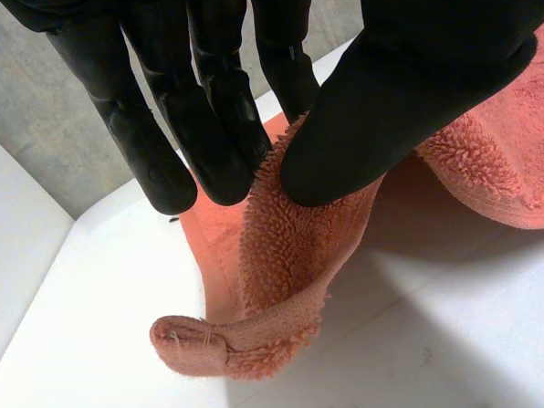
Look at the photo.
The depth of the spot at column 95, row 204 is 63cm.
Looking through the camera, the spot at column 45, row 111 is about 57cm away.
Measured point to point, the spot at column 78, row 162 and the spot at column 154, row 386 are 52cm apart.
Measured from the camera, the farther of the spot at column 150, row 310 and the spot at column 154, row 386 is the spot at column 150, row 310.
